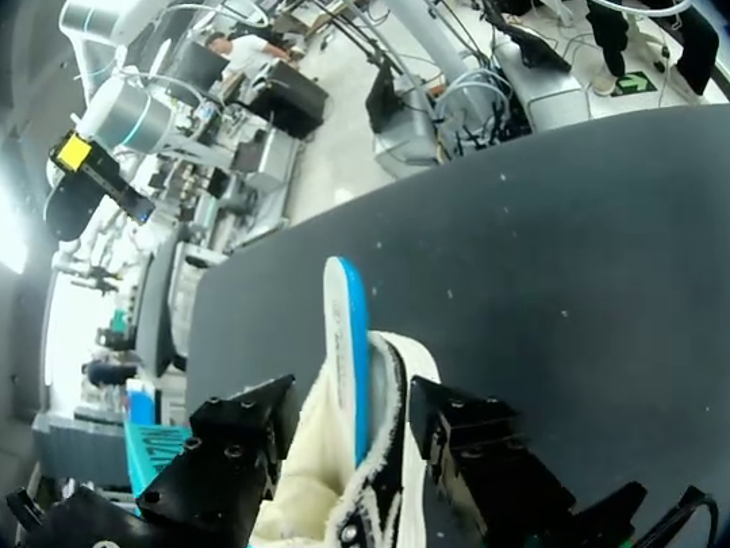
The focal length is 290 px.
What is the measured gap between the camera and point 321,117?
1.928 metres

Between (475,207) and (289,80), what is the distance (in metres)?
2.128

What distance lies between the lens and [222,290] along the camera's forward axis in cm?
49.2

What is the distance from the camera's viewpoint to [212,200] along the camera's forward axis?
2.774 meters

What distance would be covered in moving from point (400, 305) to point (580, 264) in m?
0.142

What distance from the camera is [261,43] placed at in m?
1.824

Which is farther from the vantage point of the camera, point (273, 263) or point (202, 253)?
point (202, 253)

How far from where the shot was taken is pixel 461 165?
0.225 meters

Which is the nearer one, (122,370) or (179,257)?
(179,257)

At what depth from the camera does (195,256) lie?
116.1 cm

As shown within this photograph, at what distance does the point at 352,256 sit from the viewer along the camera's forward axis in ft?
0.927

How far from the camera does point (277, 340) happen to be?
1.081ft

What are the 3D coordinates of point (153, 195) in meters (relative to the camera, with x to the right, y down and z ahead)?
(-2.561, -0.976, 2.689)

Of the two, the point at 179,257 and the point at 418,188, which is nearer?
the point at 418,188

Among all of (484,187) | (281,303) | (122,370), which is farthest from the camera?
(122,370)

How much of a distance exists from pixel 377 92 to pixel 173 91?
1792mm

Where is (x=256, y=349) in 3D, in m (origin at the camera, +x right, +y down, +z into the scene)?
(-0.146, 0.102, 0.357)

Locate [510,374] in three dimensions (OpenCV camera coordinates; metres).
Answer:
(0.095, 0.064, 0.160)

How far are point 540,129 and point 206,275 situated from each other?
1052 millimetres

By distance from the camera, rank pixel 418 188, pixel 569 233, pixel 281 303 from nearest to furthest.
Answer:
pixel 569 233
pixel 418 188
pixel 281 303

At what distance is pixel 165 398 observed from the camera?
0.957m

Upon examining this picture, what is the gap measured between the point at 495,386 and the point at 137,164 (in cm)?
197.3

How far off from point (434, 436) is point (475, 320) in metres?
0.118
